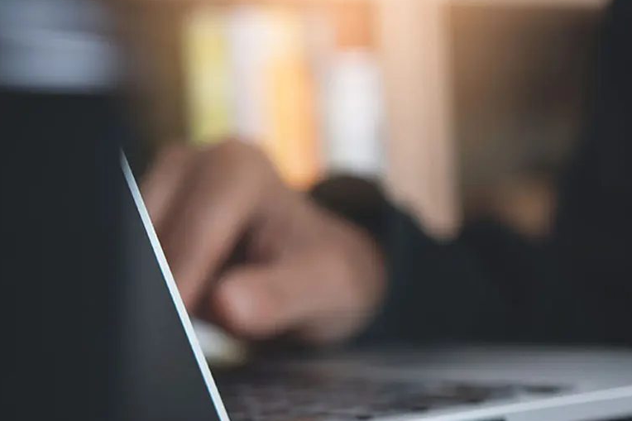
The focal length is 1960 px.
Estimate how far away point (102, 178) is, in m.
0.267
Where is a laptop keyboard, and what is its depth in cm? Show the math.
Location: (350, 399)
Endpoints: (222, 402), (564, 389)
Size in the image = √((564 − 222)² + (402 − 389)²) = 342 px
True size ≈ 9.8 cm
Distance from the camera = focal length × true size / size in the image = 1960 × 9.8 / 342 = 56.2 cm
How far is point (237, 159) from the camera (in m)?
0.761
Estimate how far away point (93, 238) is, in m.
0.268
